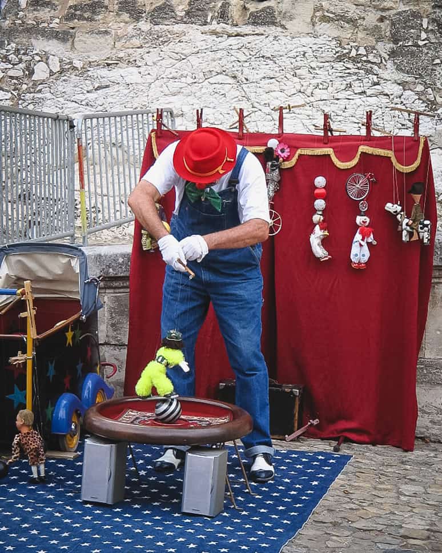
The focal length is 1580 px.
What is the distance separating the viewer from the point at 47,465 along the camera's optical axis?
828 centimetres

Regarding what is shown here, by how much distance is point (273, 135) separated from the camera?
31.7 ft

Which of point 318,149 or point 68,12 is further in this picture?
point 68,12

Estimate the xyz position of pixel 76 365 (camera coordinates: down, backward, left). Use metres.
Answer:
(0.52, -9.12, 0.84)

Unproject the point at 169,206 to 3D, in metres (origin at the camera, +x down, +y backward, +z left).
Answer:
(-0.44, -9.91, 0.32)

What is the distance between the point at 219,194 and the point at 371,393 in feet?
7.45

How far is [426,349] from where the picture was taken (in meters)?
9.86

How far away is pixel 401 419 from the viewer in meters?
9.51

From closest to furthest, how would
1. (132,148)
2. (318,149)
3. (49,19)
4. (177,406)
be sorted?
(177,406) → (318,149) → (132,148) → (49,19)

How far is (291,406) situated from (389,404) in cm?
59

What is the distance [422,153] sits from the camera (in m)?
9.20

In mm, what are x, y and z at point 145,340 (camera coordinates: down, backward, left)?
(408, -10098, 481)

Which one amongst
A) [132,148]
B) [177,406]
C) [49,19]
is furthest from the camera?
[49,19]

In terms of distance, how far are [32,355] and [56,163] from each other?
4083 mm

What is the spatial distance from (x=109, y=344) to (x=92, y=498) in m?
3.77

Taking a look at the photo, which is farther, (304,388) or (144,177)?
(304,388)

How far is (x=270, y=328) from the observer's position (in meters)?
10.0

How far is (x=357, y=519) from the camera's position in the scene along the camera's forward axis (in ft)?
22.9

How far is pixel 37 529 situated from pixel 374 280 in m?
3.60

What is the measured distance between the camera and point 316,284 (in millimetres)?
9621

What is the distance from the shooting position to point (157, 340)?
10.1 metres

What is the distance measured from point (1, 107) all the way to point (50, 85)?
5603 millimetres

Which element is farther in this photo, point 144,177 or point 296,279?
point 296,279
